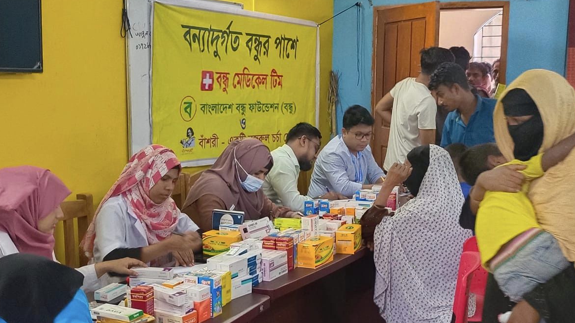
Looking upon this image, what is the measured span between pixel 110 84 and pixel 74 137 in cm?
45

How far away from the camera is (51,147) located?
385 cm

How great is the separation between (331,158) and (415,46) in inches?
79.2

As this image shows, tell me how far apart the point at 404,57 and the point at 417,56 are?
0.21 metres

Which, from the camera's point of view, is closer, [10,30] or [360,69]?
[10,30]

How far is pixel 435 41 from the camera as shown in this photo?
20.2 ft

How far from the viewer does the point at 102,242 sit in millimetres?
3175

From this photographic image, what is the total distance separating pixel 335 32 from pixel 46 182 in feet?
16.3

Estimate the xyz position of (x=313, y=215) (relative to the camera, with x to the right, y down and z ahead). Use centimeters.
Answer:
(14, 30, 363)

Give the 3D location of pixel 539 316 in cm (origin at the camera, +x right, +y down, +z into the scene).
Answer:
(62, 38, 163)

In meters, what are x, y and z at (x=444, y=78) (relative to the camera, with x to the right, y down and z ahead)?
(1.02, -0.54, 4.36)

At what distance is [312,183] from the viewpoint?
5.07m

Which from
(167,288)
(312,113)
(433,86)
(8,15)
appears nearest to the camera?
(167,288)

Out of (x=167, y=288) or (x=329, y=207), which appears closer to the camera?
(x=167, y=288)

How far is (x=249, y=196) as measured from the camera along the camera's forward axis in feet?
13.5

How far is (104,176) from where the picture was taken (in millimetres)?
4260

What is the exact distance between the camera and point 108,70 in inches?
166

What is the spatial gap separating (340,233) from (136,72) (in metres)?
1.89

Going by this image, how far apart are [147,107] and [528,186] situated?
323cm

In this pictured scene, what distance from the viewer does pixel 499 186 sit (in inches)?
69.1

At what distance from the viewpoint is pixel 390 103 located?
603cm

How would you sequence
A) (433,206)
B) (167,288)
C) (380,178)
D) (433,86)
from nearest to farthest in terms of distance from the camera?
1. (167,288)
2. (433,206)
3. (433,86)
4. (380,178)

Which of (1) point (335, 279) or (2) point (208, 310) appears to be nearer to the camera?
(2) point (208, 310)
